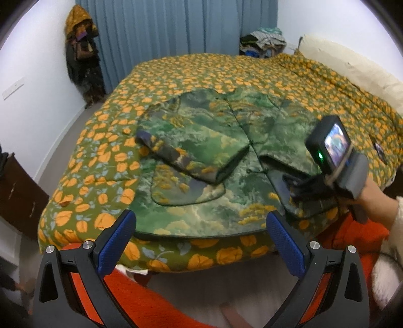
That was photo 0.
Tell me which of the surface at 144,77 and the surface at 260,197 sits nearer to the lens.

The surface at 260,197

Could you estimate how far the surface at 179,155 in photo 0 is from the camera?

31.1 cm

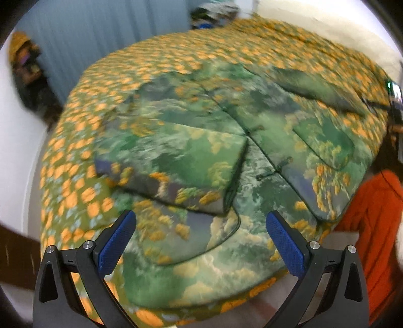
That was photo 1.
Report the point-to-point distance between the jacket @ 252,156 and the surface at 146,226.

19.4 cm

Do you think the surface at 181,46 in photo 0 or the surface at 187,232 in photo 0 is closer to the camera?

The surface at 187,232 in photo 0

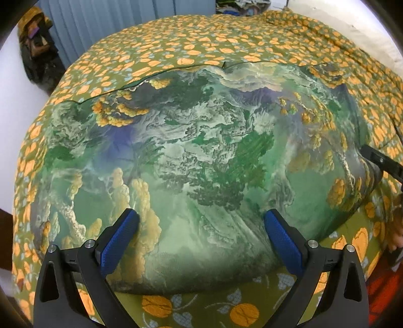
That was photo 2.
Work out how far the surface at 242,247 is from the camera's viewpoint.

9.5 cm

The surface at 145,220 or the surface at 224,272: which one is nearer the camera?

The surface at 224,272

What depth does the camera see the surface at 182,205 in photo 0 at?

25.4 cm

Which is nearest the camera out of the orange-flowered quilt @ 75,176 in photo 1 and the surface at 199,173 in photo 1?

The surface at 199,173 in photo 1

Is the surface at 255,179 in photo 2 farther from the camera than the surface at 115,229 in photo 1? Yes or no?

Yes

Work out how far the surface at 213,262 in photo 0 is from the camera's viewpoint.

22.6 cm

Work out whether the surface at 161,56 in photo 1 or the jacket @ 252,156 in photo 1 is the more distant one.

The surface at 161,56 in photo 1

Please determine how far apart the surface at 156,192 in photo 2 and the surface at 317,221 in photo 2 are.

13.4 cm

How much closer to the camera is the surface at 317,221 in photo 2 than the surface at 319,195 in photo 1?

8.9 cm

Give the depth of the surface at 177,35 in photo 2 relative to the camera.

44.1 cm

